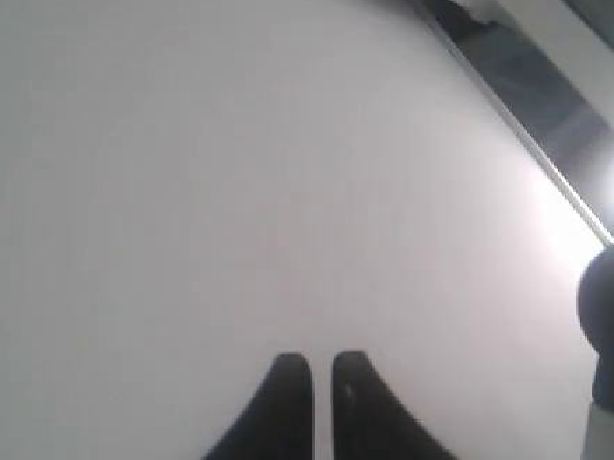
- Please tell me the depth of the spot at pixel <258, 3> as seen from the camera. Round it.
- roughly 1.9 m
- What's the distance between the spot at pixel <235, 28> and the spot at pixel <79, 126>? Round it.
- roughly 0.7 m
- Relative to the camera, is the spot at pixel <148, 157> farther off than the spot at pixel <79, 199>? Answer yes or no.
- yes
